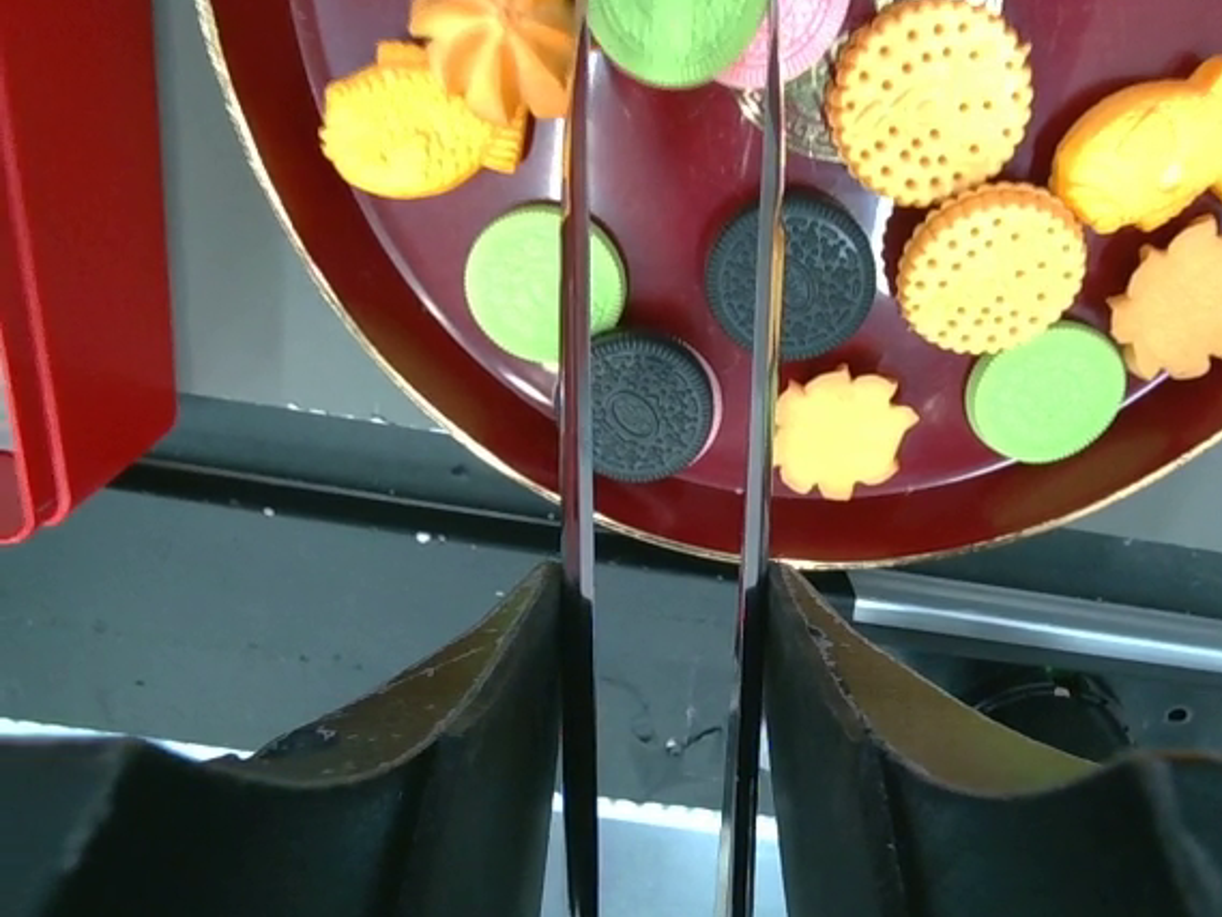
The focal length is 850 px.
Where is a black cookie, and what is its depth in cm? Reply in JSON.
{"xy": [651, 387], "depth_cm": 23.4}
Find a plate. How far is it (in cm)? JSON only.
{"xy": [1109, 16], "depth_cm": 20.5}
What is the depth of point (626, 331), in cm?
23.3
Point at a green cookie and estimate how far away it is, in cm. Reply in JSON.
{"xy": [512, 275], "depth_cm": 23.2}
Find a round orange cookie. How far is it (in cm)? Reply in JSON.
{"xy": [928, 102], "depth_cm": 20.4}
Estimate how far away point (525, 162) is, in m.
0.223
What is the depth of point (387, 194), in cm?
21.1
